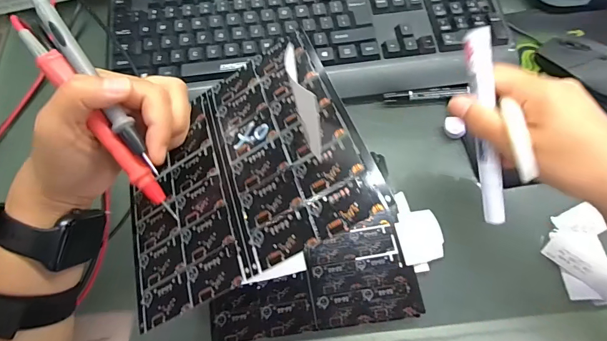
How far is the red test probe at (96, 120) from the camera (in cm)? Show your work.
Edge pixels: (16, 16), (172, 217)
True size ≈ 15.6 cm
Apparent size = sqrt((172 - 16)^2 + (217 - 16)^2) = 254 px
Focal length ≈ 370 px
Distance = focal length * true size / apparent size = 370 * 15.6 / 254 = 22.7 cm
